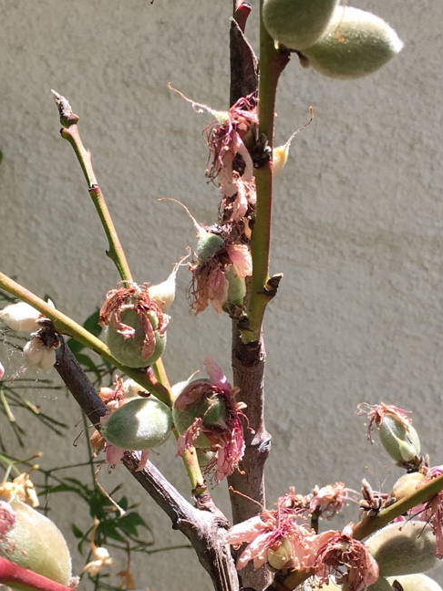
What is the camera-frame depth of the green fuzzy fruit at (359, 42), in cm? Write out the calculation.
Edges: (378, 17), (330, 77)
True size across the view ≈ 2.5 cm
Size in pixels = √((378 − 330)² + (77 − 17)²) = 77 px
Focal length ≈ 990 px
Depth = focal length × true size / size in pixels = 990 × 2.5 / 77 = 32.1 cm
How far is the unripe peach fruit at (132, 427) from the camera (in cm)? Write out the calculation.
Edges: (101, 423), (172, 423)
True size across the view ≈ 2.9 cm
Size in pixels = 172 − 101 = 71 px
Depth = focal length × true size / size in pixels = 990 × 2.9 / 71 = 40.4 cm
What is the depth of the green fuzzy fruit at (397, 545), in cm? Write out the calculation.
Edges: (364, 543), (436, 543)
True size across the view ≈ 2.8 cm
Size in pixels = 436 − 364 = 72 px
Depth = focal length × true size / size in pixels = 990 × 2.8 / 72 = 38.5 cm
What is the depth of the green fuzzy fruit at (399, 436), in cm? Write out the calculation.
Edges: (384, 415), (415, 460)
True size across the view ≈ 2.4 cm
Size in pixels = √((415 − 384)² + (460 − 415)²) = 55 px
Depth = focal length × true size / size in pixels = 990 × 2.4 / 55 = 43.2 cm
